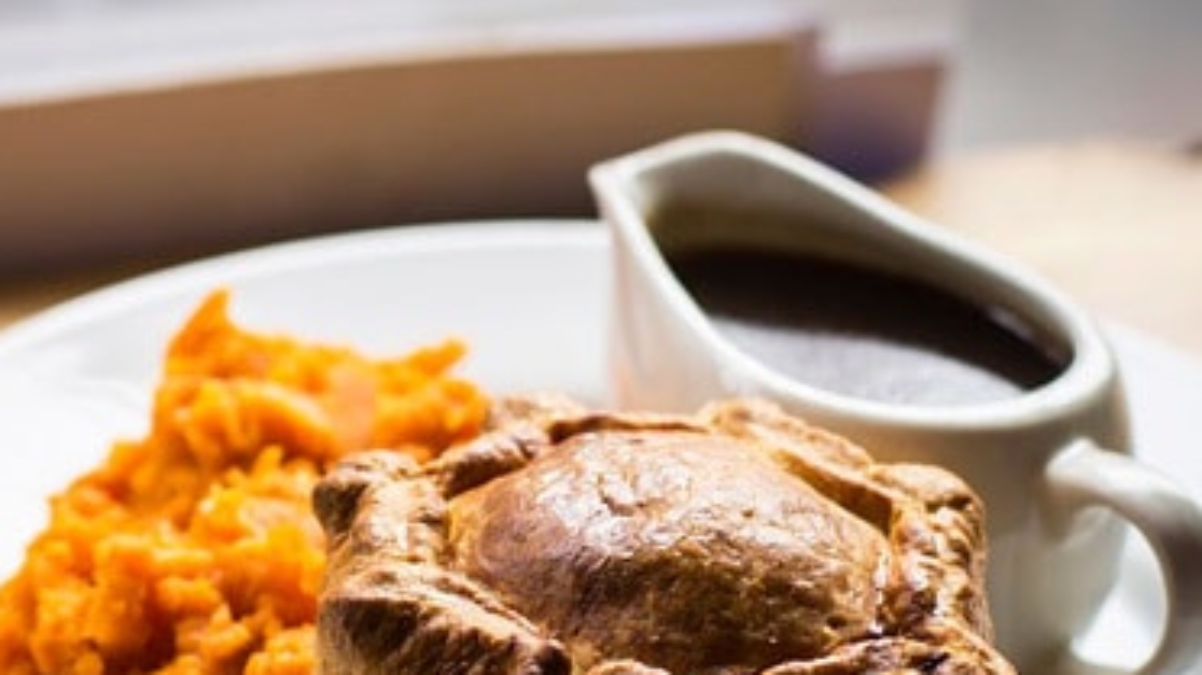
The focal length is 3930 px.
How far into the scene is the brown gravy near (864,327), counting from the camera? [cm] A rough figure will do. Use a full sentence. Looking through the camera, the brown gravy near (864,327) is about 67 cm away.
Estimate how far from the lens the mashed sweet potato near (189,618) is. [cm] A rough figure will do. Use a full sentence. Along the camera's viewing axis, the mashed sweet potato near (189,618) is 62 cm out.
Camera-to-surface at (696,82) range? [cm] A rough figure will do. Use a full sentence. As far as I can tell, the surface at (696,82) is 84 cm from the camera.
